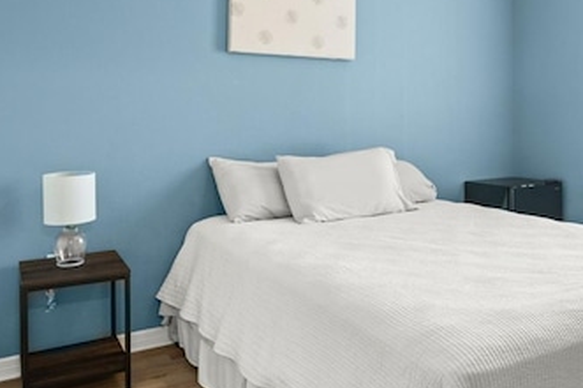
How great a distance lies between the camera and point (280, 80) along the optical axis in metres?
3.54

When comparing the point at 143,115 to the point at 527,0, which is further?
the point at 527,0

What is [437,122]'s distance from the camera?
411cm

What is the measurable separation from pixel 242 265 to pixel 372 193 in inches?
38.4

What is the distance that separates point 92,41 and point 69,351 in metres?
1.47

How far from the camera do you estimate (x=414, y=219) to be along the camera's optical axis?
10.2 ft

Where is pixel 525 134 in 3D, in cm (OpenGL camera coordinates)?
(178, 44, -434)

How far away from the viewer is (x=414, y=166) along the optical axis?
393 cm

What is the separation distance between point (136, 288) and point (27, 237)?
576mm

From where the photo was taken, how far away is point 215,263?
112 inches

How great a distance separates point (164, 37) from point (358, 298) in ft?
6.45

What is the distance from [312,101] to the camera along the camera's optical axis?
3.64 metres

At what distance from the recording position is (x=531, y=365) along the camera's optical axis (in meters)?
1.52

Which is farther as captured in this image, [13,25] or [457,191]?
[457,191]

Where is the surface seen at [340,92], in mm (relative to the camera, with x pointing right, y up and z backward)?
(313, 636, -3716)

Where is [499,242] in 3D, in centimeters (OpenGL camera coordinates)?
(90, -21, -253)

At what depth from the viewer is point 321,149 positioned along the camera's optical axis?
3.69m

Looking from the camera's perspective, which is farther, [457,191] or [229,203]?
[457,191]

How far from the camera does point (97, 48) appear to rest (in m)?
3.12

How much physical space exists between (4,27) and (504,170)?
3.34m

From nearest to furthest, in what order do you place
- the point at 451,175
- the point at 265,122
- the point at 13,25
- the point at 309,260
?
the point at 309,260, the point at 13,25, the point at 265,122, the point at 451,175

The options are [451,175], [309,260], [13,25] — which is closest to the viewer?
[309,260]

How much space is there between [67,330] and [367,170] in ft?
5.51
